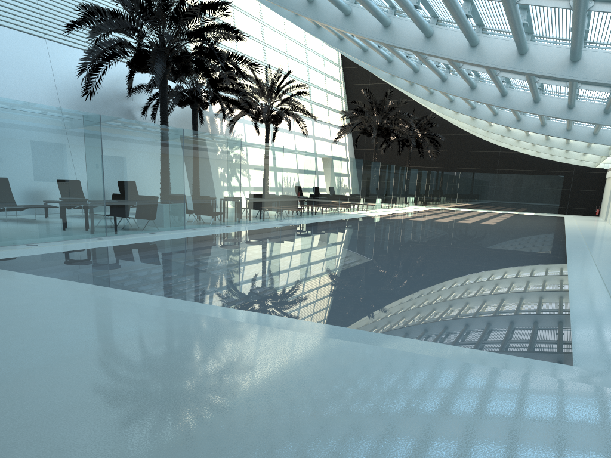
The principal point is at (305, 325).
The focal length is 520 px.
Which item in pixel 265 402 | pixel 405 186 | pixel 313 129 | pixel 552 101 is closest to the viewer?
pixel 265 402

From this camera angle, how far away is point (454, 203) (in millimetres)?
39434

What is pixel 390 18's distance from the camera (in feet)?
36.0

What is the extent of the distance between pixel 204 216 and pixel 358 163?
12.8 m

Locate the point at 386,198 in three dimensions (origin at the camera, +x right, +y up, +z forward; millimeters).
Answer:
(4817, 7507, 30764)

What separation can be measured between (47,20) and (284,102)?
35.7 feet

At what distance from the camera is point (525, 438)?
3.17 metres

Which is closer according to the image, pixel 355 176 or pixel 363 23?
pixel 363 23

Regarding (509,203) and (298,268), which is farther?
(509,203)

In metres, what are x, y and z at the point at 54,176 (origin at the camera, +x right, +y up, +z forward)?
(-5.09, 3.03, 10.55)

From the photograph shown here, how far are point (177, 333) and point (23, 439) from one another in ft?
7.14

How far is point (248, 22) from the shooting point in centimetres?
2940

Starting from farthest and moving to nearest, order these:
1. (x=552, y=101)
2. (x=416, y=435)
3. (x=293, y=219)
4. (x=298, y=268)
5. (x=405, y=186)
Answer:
(x=405, y=186), (x=293, y=219), (x=552, y=101), (x=298, y=268), (x=416, y=435)

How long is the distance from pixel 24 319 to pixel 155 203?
877cm

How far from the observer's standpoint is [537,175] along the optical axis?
36616 millimetres

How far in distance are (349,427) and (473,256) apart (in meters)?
9.87

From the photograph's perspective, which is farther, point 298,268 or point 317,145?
point 317,145

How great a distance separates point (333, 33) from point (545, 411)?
16.5 m

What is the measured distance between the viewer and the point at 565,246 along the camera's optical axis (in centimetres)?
1531

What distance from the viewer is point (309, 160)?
20.8 metres

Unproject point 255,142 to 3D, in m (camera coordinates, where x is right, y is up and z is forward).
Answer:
(-1.63, 6.00, 17.06)

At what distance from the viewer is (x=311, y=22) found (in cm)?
1774

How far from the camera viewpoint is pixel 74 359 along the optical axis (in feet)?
13.6
